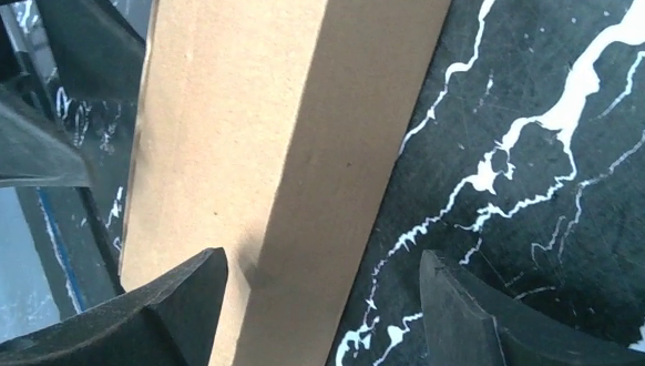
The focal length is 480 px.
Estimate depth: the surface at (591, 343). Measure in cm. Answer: ~7.1 cm
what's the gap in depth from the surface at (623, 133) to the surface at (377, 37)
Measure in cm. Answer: ~2.0 cm
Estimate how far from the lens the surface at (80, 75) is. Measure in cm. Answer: ~26.3 cm
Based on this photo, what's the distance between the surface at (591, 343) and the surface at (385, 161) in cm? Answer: ~10.6 cm
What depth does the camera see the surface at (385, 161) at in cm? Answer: ~17.0 cm
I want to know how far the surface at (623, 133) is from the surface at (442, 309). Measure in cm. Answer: ~6.7 cm
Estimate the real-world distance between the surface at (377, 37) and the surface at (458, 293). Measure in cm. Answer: ~8.0 cm
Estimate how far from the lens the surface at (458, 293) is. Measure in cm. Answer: ~10.0 cm
